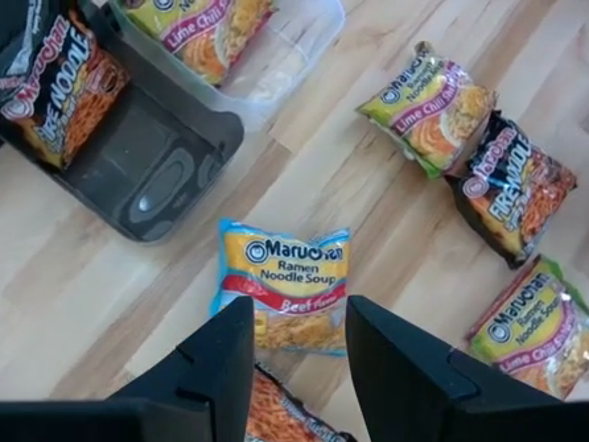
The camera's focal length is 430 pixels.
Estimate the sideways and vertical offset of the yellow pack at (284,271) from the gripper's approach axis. 0.4 inches to the right and 3.9 inches down
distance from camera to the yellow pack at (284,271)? 15.1 inches
